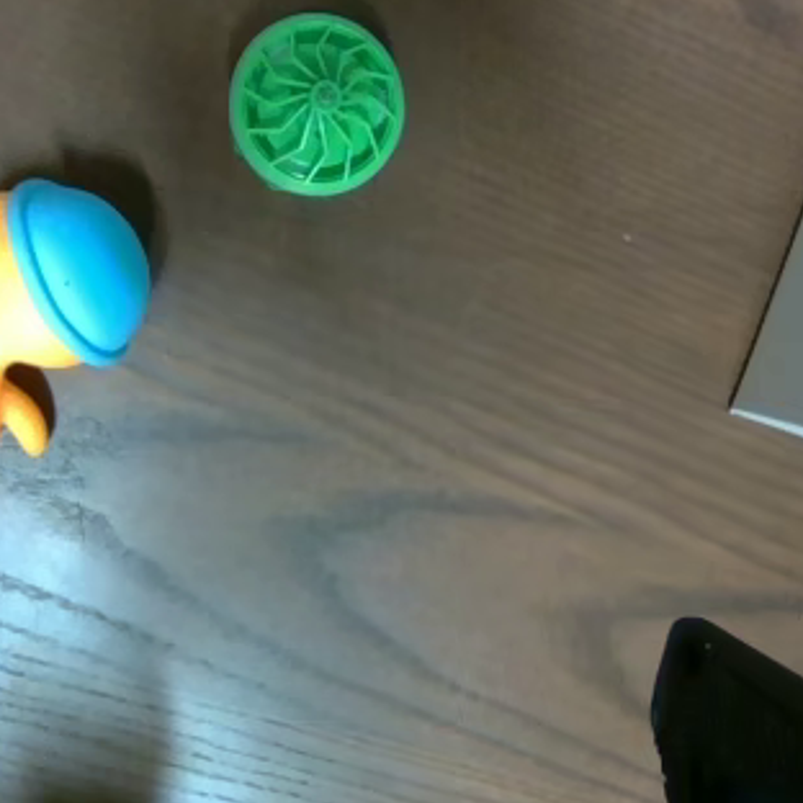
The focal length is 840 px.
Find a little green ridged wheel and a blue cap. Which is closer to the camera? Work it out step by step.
Little green ridged wheel: pixel (317, 99), depth ≈ 23.8 cm
Blue cap: pixel (75, 245), depth ≈ 21.6 cm
Depths: 21.6 < 23.8
Closer to the camera: blue cap
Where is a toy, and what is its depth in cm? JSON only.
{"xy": [42, 304], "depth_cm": 21.3}
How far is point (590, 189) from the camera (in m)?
0.282
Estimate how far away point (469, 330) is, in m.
0.283
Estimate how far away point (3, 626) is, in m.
0.272
